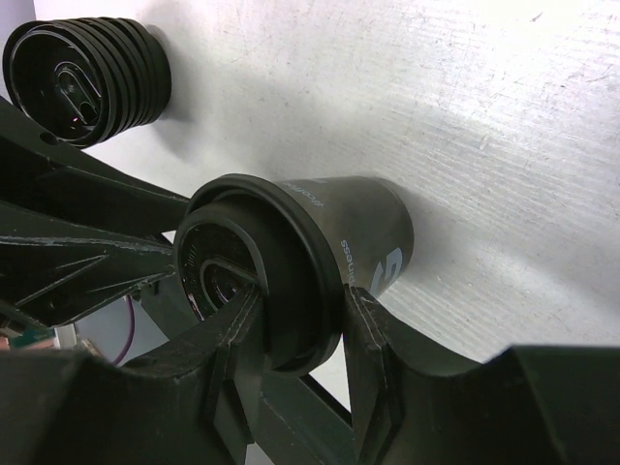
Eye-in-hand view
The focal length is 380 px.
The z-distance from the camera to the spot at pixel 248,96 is 0.28 m.
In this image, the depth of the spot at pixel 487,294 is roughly 0.19 m.
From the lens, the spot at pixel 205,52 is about 0.30 m away.
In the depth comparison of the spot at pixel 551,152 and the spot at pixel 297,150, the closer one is the spot at pixel 551,152.
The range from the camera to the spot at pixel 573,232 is 0.16 m.
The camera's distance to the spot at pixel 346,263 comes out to 0.15 m.
